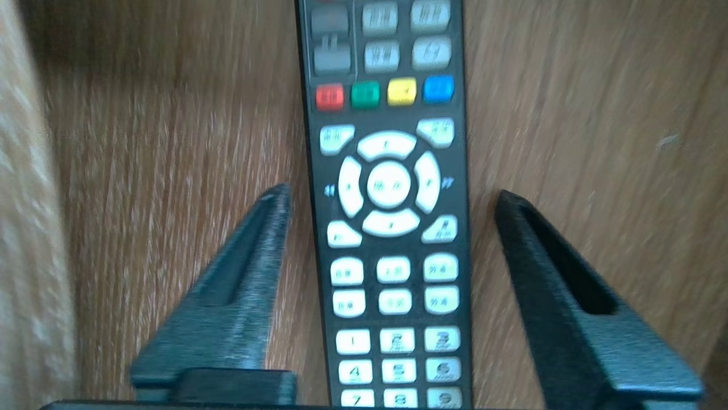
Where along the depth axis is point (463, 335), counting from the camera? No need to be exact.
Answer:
131 mm
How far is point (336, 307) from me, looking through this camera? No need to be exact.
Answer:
136 mm
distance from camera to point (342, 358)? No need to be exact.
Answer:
138 mm
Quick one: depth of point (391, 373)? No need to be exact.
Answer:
138 mm
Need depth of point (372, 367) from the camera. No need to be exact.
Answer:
139 mm
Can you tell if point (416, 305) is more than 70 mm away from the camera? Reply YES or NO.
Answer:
YES
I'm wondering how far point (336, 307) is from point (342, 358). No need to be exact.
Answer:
20 mm
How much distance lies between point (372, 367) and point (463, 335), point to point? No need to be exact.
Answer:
36 mm
